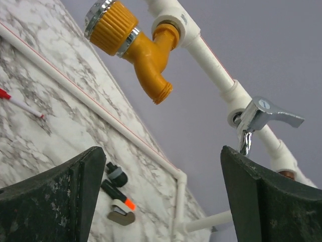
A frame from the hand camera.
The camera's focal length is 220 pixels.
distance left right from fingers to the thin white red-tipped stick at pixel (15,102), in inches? Left by 12.5 in.
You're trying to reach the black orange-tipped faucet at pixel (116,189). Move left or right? Left.
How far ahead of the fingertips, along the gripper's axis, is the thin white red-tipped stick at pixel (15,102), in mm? 241 mm.
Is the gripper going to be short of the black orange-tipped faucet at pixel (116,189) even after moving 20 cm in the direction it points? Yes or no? No.
